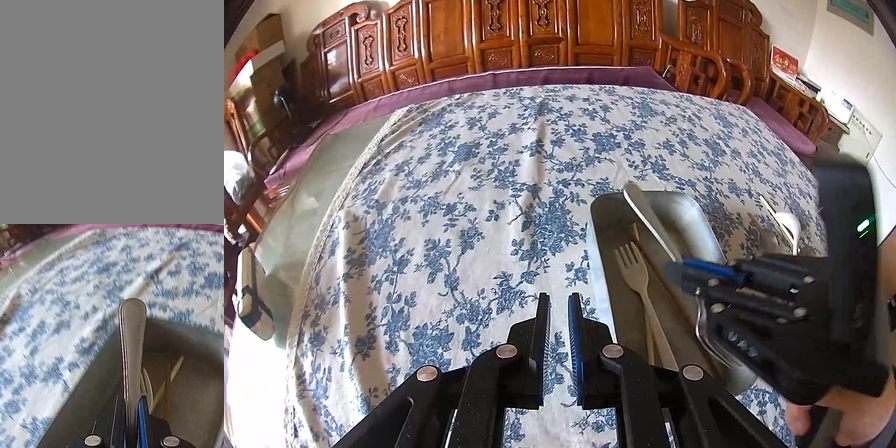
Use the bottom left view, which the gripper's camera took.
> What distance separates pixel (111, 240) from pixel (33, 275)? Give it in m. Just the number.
0.241
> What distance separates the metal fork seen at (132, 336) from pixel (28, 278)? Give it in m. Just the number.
0.469
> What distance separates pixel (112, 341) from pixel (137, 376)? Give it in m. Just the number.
0.063
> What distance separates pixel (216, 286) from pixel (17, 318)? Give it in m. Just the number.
0.369
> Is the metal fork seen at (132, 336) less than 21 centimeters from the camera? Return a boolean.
true
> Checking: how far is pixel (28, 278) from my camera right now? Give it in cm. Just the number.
50.0
